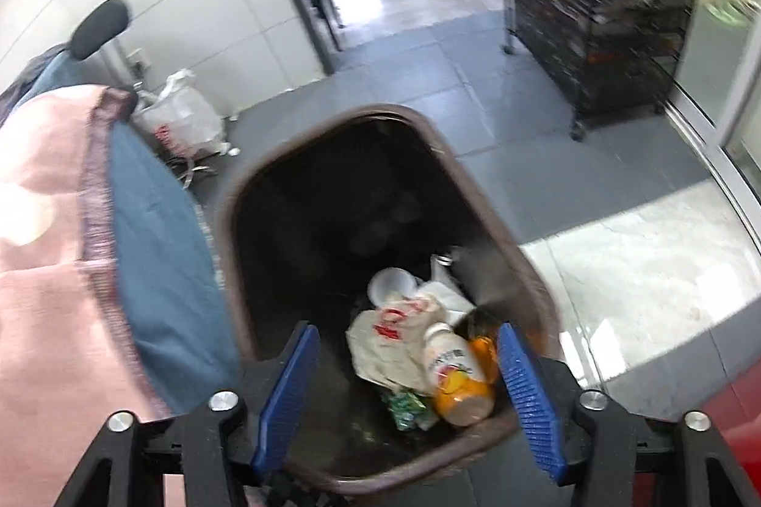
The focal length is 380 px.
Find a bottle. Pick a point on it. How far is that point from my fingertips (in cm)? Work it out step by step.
Where the fingertips would meet: pixel (414, 339), depth ~ 12.9 cm
Bottle: pixel (461, 390), depth ~ 36.5 cm
Forward = object depth - fingertip depth = 36.5 - 12.9 = 23.6 cm
Right of the fingertips ~ 5.2 cm
Down from the fingertips ~ 12.4 cm
Straight-line distance = sqrt(forward**2 + right**2 + down**2) = sqrt(23.6**2 + 5.2**2 + 12.4**2) = 27.2 cm
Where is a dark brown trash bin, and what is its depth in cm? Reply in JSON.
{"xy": [366, 194], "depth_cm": 41.5}
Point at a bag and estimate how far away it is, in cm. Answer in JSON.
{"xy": [183, 120], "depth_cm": 106.2}
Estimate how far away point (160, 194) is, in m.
0.432
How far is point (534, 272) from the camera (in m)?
0.227
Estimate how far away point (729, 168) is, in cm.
70.5
